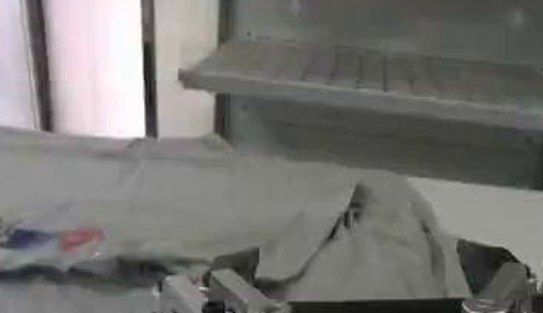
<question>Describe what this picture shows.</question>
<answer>A gripper's jaws are close to a rumpled piece of grey fabric with a blue and red mark on it, with a shelf and bright panels behind.</answer>
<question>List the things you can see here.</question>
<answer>Grey fabric, a shelf, gripper jaws, bright panels</answer>
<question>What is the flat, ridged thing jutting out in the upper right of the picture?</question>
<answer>A grey shelf</answer>
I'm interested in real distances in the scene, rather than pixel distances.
<question>How far from pixel (106, 12) is pixel (334, 94)?</question>
<answer>1.00m</answer>
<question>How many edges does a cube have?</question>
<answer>12</answer>
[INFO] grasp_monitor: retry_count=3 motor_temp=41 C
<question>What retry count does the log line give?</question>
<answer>3</answer>
